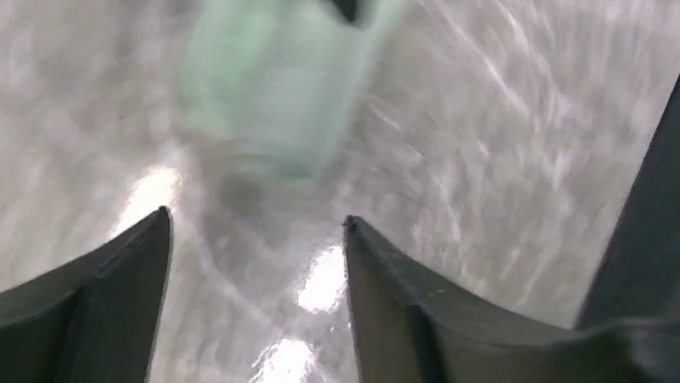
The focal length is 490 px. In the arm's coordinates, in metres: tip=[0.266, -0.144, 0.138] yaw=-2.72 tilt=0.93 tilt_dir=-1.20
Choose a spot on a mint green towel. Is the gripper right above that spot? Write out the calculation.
Mint green towel: at (276, 70)
Going straight down, the gripper lands at: (252, 210)
Offset right in the image ≈ 0.013 m
Offset up in the image ≈ 0.080 m
Image right, in the arm's axes = (cos(yaw), sin(yaw)) = (cos(-2.72), sin(-2.72)) = (-0.912, -0.409)
Image up, in the arm's axes = (-sin(yaw), cos(yaw)) = (0.409, -0.912)
Move = offset right × image right + offset up × image up = 0.013 × (-0.912, -0.409) + 0.080 × (0.409, -0.912) = (0.021, -0.078) m
Goal = tip + move = (0.266, -0.144) + (0.021, -0.078) = (0.287, -0.222) m
Distance to move = √(0.021² + (-0.078)²) = 0.081 m
Lined up (within 0.02 m)? 0.081 ≥ 0.02, so no
